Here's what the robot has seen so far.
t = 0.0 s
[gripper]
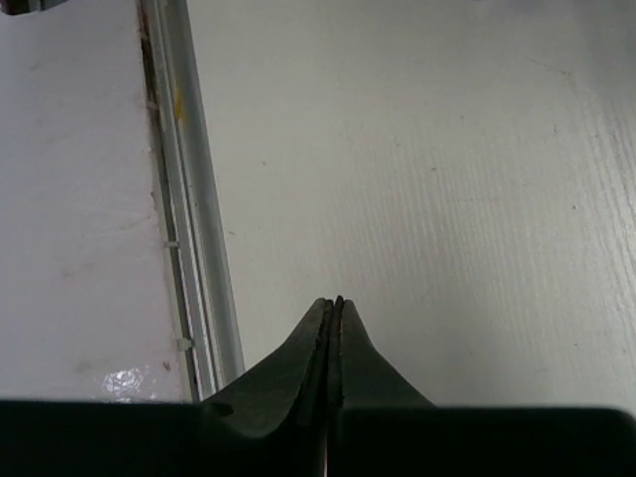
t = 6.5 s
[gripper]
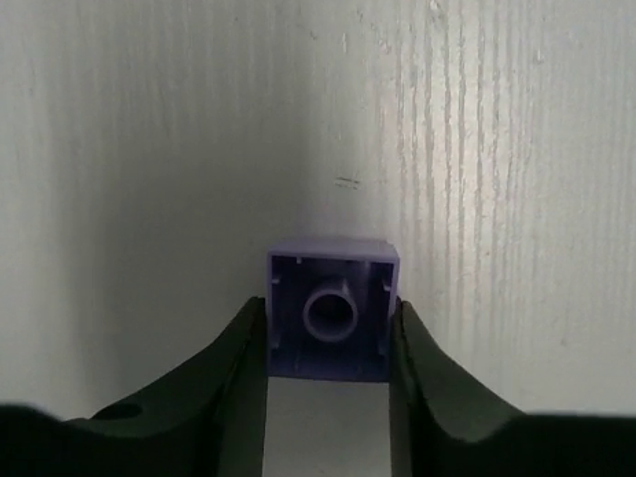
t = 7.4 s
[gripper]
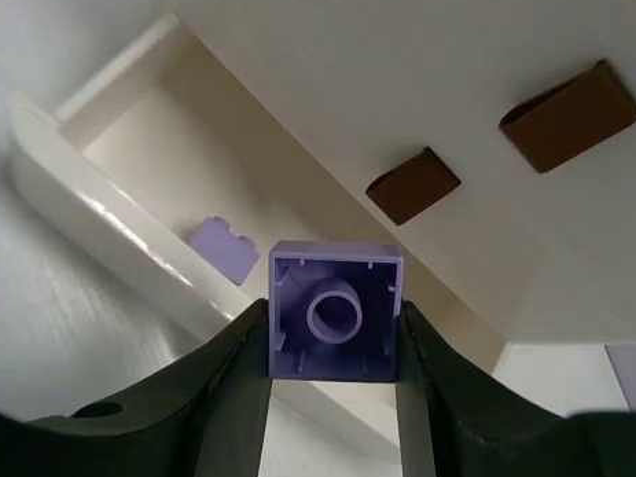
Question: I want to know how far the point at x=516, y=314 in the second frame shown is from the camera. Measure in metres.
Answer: The camera is 0.150 m from the point at x=516, y=314 in the second frame shown.

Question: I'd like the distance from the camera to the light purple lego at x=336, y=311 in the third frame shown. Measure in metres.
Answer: The camera is 0.139 m from the light purple lego at x=336, y=311 in the third frame shown.

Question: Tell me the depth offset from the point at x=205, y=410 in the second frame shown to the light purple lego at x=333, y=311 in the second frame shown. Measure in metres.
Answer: Estimated 0.060 m.

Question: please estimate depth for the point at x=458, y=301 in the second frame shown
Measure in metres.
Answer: It's roughly 0.150 m from the lens.

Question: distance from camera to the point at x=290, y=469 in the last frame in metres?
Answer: Estimated at 0.298 m.

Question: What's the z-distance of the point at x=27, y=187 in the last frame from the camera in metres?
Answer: 0.238 m, roughly.

